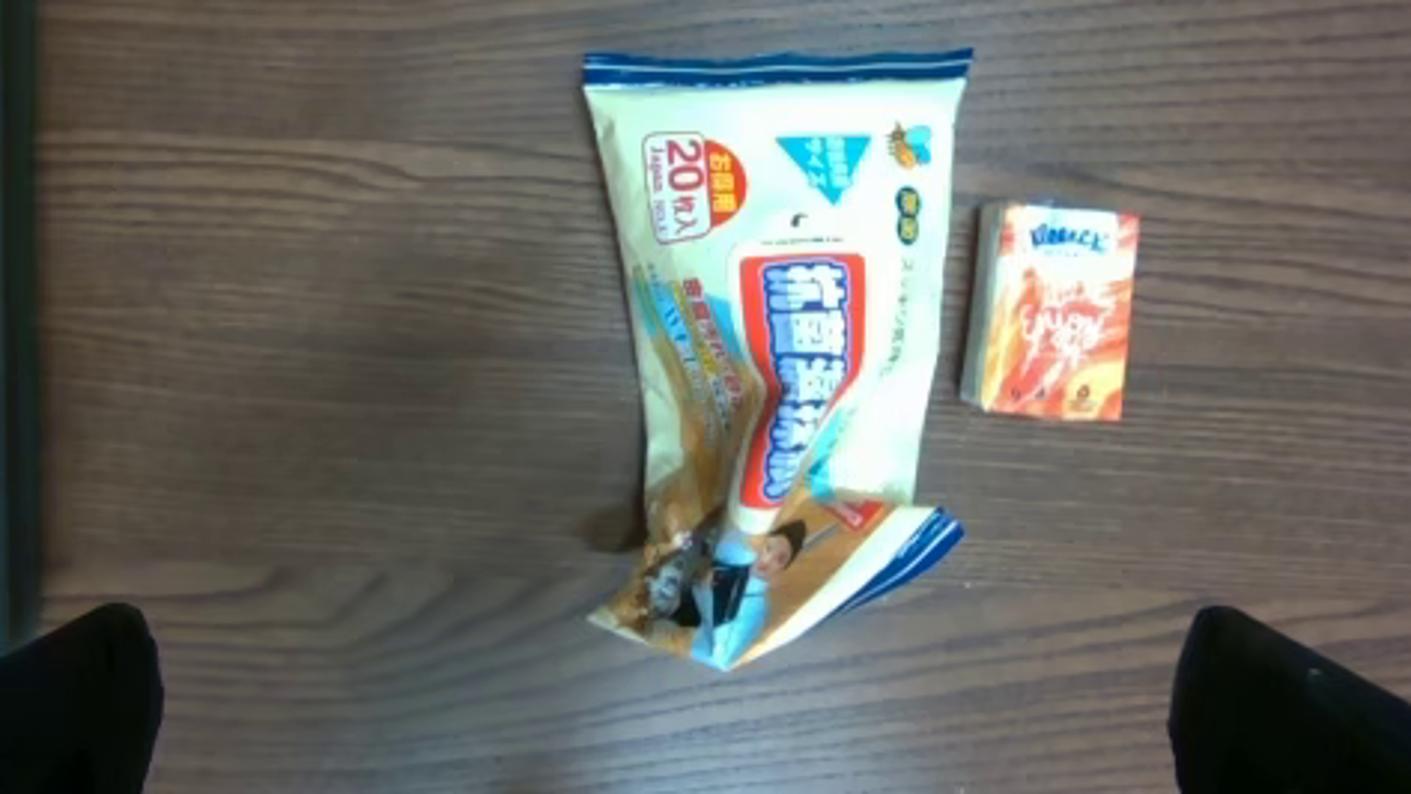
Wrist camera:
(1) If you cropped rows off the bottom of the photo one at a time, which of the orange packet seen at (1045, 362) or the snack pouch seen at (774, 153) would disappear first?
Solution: the orange packet
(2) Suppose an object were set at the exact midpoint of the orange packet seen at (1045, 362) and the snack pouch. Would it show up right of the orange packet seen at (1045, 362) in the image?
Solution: no
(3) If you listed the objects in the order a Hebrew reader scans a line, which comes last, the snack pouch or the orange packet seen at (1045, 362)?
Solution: the snack pouch
